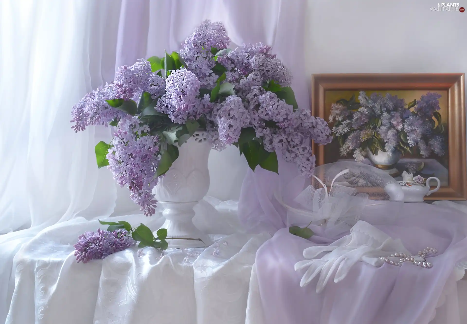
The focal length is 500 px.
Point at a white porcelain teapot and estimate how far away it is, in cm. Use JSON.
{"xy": [412, 188], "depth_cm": 128.2}
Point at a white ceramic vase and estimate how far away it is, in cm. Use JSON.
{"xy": [185, 192], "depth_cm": 109.4}
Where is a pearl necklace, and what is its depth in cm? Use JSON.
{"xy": [412, 258], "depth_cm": 96.3}
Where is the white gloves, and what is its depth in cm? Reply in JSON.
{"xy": [347, 254], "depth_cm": 95.2}
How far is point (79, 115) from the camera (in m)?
1.058
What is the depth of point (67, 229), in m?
1.188
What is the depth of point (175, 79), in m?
1.001
